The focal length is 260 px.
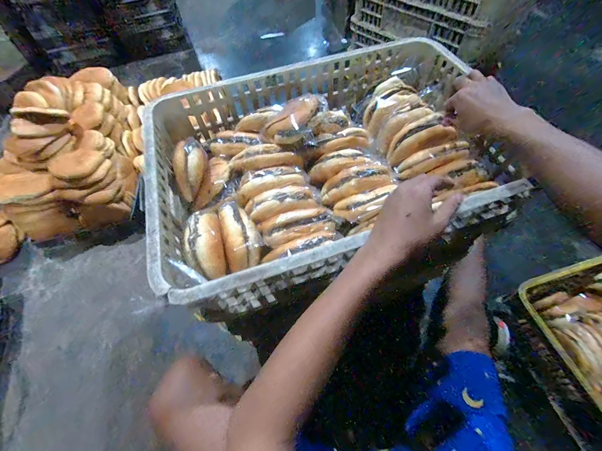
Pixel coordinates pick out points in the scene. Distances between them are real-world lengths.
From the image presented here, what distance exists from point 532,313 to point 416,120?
0.577 metres

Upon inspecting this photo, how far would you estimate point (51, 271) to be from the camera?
953 mm

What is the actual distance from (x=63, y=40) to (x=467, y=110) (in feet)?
6.744

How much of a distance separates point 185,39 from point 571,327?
2.197 meters

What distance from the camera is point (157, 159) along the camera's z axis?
428mm

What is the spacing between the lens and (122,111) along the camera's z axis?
1.132 m

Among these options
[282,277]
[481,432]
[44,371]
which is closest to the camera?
[282,277]

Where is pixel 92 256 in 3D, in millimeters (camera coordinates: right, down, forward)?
(-789, 119, 993)

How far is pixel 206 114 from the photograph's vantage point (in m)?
0.548

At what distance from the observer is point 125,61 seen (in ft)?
5.241

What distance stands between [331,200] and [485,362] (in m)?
0.463

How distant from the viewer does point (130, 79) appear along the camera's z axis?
5.408 feet

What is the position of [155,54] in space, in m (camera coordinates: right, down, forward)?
(-0.898, -1.056, 1.616)

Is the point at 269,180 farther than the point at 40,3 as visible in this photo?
No

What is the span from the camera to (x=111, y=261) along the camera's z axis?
0.982 m

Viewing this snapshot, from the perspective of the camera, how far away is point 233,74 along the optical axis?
2.016 m

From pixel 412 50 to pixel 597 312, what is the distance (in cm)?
84.0

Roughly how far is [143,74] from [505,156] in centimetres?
197.1

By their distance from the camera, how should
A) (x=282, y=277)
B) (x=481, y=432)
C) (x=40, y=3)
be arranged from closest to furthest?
(x=282, y=277) < (x=481, y=432) < (x=40, y=3)

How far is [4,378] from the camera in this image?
0.742 meters

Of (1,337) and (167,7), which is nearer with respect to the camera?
(1,337)

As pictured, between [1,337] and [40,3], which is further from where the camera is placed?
[40,3]

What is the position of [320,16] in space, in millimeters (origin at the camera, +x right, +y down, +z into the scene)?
(153, -1657, 2078)
